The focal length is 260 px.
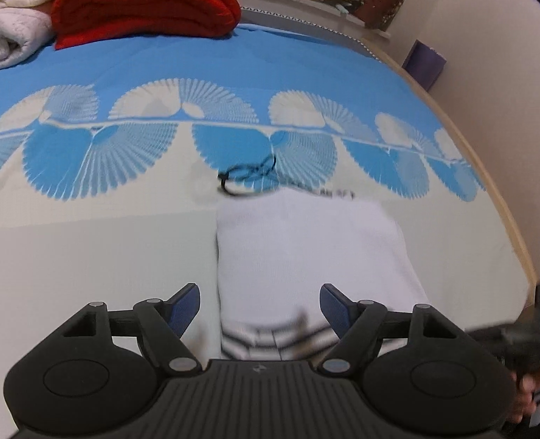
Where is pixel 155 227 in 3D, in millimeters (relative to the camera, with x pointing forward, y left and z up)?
(303, 141, -9)

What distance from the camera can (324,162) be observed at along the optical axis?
0.468 m

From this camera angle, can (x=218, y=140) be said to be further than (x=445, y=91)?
No

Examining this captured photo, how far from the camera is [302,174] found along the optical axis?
17.07 inches

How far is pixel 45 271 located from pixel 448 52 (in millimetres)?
1801

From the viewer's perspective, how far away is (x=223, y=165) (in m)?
0.394

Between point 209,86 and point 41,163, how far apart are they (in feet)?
1.209

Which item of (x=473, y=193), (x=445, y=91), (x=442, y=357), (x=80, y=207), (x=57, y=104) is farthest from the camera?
(x=445, y=91)

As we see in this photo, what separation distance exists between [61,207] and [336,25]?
58.60 inches

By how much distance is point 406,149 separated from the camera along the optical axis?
621 millimetres

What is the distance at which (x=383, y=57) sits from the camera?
1.096 m

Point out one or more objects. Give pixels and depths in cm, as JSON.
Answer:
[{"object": "blue-and-cream bedspread", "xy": [92, 244], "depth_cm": 26.3}]

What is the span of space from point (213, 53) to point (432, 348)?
29.31 inches

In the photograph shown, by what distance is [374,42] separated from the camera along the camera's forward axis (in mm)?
1217

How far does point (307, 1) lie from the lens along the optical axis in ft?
3.187

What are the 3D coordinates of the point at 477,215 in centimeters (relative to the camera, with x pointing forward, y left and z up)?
(60.4, -62.1, 1.5)

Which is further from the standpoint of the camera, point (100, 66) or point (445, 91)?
point (445, 91)

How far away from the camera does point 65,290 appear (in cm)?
22.3
